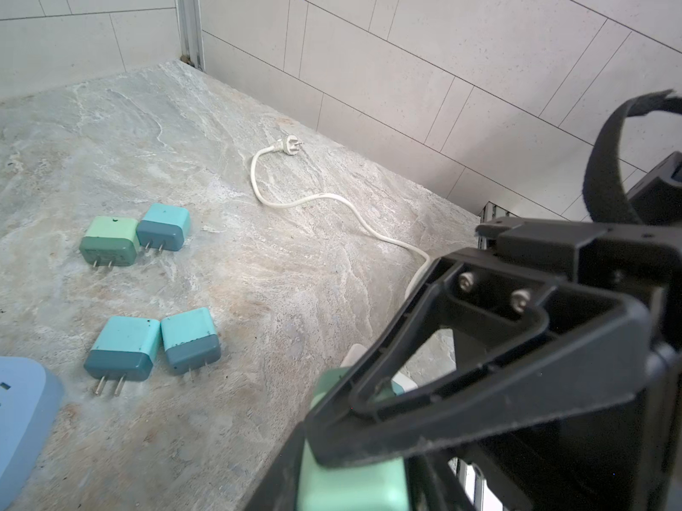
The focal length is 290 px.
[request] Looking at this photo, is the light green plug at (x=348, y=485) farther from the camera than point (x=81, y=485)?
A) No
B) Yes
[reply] A
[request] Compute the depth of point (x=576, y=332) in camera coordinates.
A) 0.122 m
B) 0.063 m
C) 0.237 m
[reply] B
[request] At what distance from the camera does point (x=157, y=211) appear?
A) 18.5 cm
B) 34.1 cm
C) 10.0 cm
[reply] B
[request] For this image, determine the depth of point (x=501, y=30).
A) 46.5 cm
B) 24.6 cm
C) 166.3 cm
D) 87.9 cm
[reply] A
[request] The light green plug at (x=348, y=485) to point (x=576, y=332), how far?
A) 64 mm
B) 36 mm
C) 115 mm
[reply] A
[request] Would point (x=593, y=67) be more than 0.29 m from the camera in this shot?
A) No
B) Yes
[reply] B
